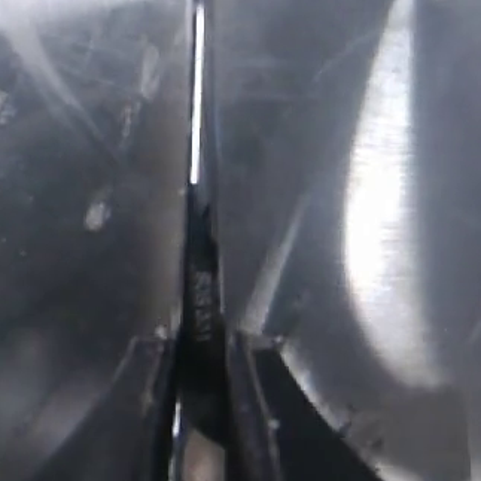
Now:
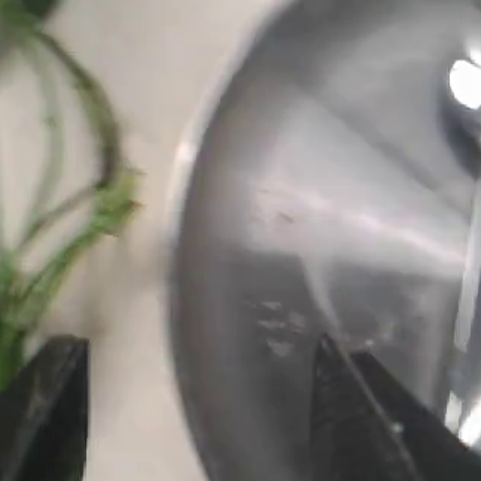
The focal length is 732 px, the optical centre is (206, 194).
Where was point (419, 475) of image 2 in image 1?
on the gripper
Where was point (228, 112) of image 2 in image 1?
out of view
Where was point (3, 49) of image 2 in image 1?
out of view
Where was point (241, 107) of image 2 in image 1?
out of view
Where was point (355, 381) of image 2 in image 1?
on the gripper
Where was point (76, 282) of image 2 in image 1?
out of view
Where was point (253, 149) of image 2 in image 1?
out of view
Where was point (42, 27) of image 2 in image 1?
out of view
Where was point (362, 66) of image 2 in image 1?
out of view
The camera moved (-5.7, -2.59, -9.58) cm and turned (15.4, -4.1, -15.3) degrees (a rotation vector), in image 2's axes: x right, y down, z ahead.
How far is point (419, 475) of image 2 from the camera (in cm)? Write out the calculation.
Match in image 1: it moves with the camera, so can't triangulate
Depth ~ 7.8 cm
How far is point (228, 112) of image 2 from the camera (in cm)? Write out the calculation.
Match in image 1: out of view, so can't triangulate
Depth ~ 23.8 cm
